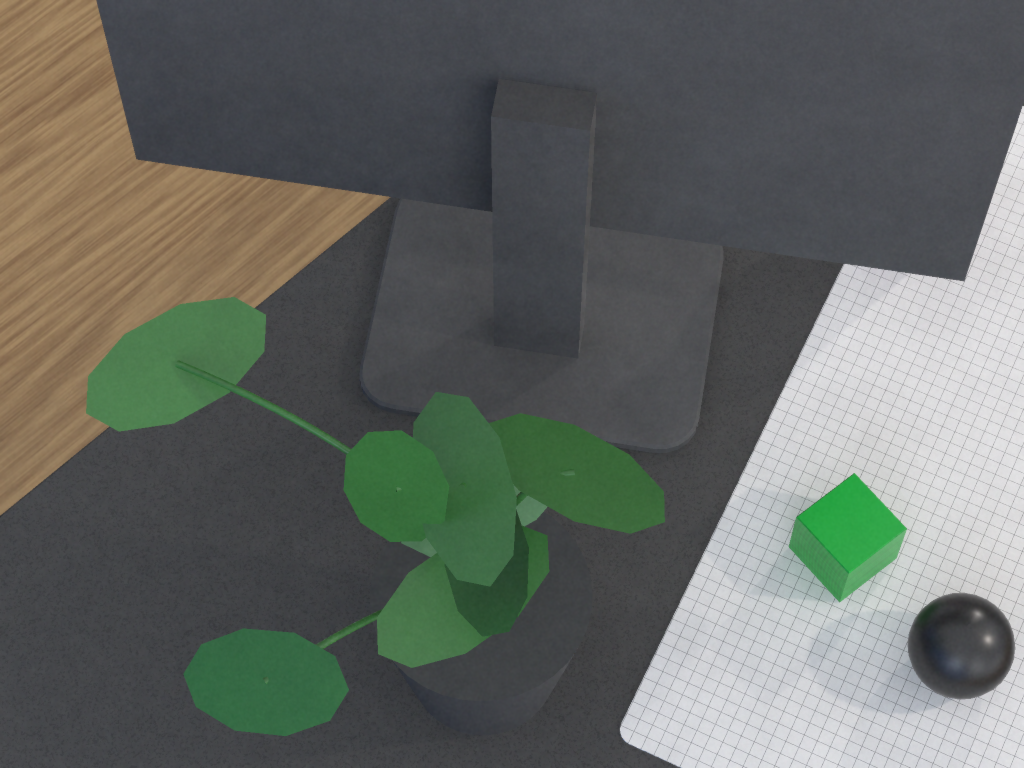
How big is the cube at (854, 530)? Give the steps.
True size ≈ 6.3 cm
Edges: (810, 570), (883, 504)
Size in pixels = sqrt((883 - 810)^2 + (570 - 504)^2) = 98 px
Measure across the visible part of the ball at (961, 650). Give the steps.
True size ≈ 6.2 cm
Edges: (961, 593), (961, 698)
Size in pixels = 698 - 593 = 105 px
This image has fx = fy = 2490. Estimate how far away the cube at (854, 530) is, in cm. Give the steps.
Distance from the camera = focal length * true size / size in pixels = 2490 * 6.3 / 98 = 160.1 cm
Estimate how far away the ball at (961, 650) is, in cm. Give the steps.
Distance from the camera = focal length * true size / size in pixels = 2490 * 6.2 / 105 = 147.0 cm
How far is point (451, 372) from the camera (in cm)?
159.6
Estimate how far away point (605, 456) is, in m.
1.29
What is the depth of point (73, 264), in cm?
239.3
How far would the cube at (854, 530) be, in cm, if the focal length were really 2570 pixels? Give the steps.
Distance from the camera = focal length * true size / size in pixels = 2570 * 6.3 / 98 = 165.2 cm
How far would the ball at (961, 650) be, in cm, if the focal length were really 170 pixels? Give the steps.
Distance from the camera = focal length * true size / size in pixels = 170 * 6.2 / 105 = 10.0 cm
